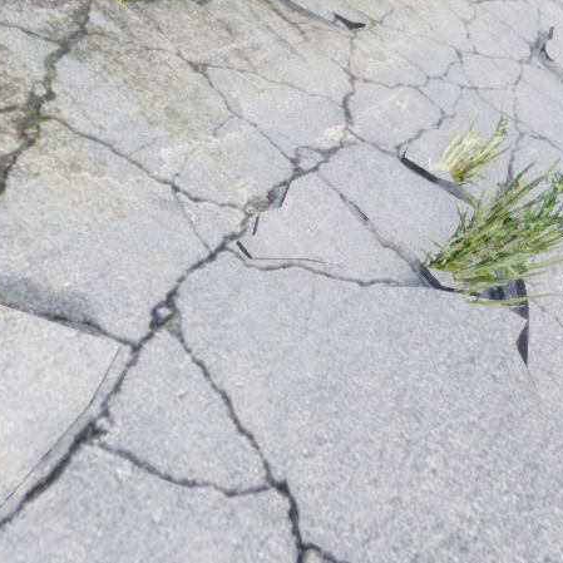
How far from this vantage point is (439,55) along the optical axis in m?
2.64

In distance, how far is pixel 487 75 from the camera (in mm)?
2749

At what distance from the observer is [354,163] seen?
1.75 m

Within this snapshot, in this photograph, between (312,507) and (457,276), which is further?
(457,276)

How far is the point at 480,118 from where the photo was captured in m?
2.43

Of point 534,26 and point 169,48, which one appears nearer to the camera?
point 169,48

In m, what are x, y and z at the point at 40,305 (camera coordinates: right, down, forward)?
(-0.66, 0.06, 1.05)

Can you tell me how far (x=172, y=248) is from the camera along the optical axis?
127cm

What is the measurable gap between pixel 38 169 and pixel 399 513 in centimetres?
147

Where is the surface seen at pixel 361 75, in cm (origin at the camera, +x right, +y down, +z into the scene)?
(44, -114, 217)

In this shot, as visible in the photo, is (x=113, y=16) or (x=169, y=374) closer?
(x=169, y=374)

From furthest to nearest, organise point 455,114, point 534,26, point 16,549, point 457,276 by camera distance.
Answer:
point 534,26, point 455,114, point 457,276, point 16,549

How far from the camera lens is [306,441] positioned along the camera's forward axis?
1179 millimetres

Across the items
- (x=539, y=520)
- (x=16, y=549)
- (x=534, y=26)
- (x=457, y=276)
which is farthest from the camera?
(x=534, y=26)

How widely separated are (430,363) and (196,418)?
80 cm

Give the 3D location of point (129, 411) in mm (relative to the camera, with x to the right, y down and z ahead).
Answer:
(-393, 331, 1029)

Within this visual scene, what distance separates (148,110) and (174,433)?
1.17 m

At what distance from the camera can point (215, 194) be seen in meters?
1.43

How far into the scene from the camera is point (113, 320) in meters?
1.11

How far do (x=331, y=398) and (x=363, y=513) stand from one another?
0.97 feet

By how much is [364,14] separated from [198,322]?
242 centimetres

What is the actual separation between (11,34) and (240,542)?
1.87m

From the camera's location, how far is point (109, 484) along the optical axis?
949mm
